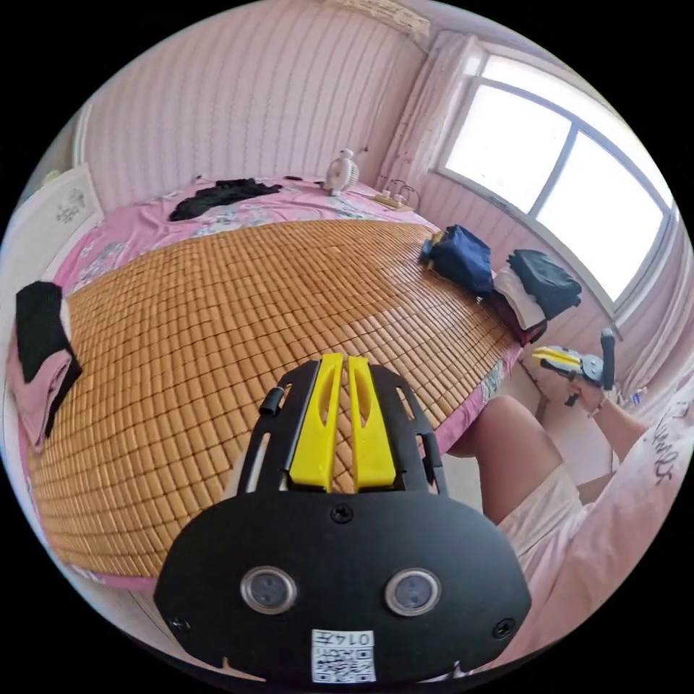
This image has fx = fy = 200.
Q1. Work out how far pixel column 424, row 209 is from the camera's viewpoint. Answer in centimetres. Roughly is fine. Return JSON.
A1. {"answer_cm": 196}

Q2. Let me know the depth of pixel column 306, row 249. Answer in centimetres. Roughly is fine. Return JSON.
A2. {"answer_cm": 72}

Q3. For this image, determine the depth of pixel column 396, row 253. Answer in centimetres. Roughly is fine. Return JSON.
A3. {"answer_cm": 88}

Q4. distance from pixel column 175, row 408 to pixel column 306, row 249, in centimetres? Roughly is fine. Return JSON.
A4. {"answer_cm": 68}

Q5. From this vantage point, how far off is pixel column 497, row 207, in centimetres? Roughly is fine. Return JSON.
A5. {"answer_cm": 135}

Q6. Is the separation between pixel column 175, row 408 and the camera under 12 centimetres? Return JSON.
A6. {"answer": false}

